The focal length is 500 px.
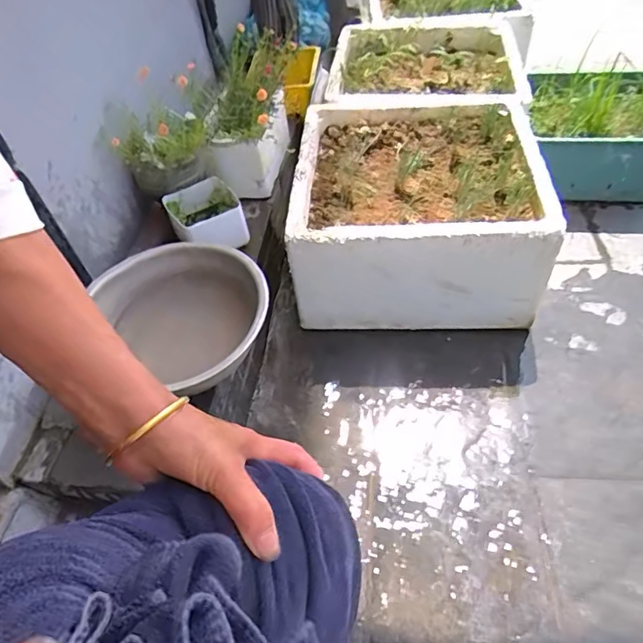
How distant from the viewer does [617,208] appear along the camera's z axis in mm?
1312

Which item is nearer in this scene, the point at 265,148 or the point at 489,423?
the point at 489,423

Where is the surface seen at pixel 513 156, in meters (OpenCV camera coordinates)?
(0.415, -0.356, 1.091)

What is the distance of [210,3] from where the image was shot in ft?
5.42

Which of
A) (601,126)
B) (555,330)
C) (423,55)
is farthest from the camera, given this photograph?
(423,55)

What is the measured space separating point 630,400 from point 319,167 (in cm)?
87.4

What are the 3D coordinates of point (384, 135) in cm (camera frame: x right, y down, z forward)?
(16.1, -47.3, 128.4)

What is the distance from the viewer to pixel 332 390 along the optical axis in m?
1.11

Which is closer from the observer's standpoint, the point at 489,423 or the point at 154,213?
the point at 489,423

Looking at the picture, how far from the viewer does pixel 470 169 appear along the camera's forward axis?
43.30 inches

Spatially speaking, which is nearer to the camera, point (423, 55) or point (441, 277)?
point (441, 277)

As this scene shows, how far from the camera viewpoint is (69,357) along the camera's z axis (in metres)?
0.29

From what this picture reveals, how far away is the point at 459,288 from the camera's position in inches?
41.92

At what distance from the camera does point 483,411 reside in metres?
1.05

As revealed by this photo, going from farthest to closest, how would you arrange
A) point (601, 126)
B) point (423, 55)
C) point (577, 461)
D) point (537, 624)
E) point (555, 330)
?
point (423, 55), point (601, 126), point (555, 330), point (577, 461), point (537, 624)

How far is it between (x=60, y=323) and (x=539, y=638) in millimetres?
851

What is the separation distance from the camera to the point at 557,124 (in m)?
1.35

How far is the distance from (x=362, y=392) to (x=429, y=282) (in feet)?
0.92

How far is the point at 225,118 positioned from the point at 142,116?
0.19 metres

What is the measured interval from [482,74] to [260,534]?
1.45m

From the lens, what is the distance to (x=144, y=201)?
4.161ft

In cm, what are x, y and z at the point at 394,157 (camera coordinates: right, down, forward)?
(17.8, -40.3, 123.8)

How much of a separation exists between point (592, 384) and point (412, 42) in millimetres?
1164
